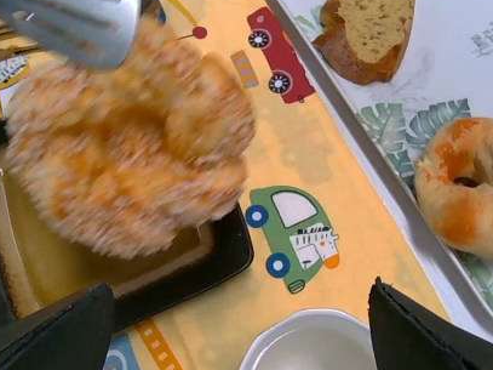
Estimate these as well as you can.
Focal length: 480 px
Is a finger opening of 5.2 centimeters too small for the bread? Yes or no?
Answer: yes
Would moving the bread left or right bring it to the horizontal centre of the image?
Answer: right
